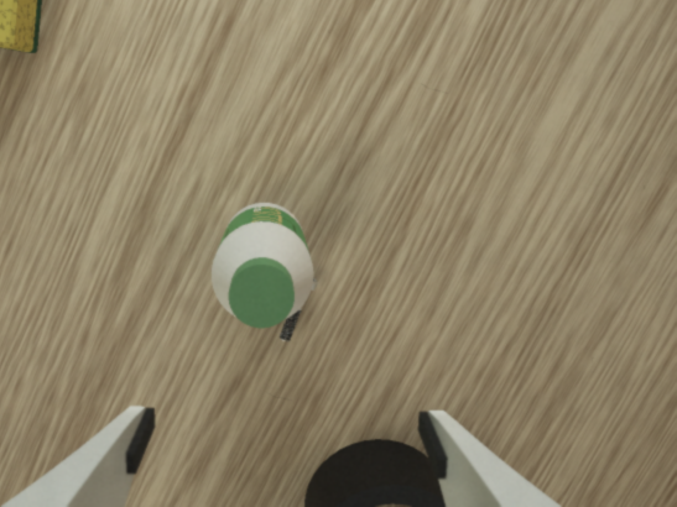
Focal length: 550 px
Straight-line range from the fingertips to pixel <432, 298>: 0.24m.
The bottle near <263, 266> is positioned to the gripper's left.
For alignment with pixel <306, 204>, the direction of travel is right.
